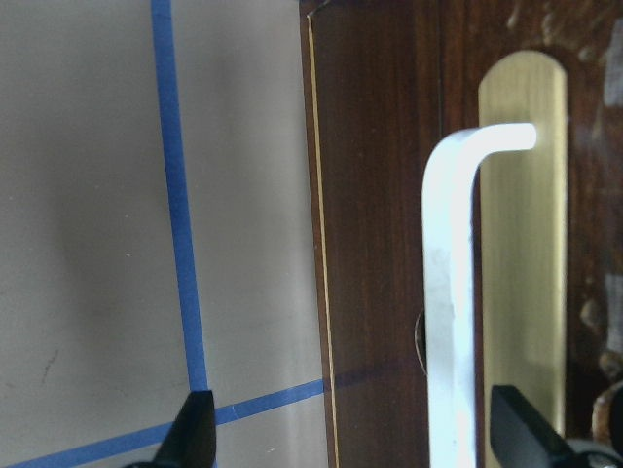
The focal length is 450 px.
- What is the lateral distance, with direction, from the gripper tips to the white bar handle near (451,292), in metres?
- 0.026 metres to the right.
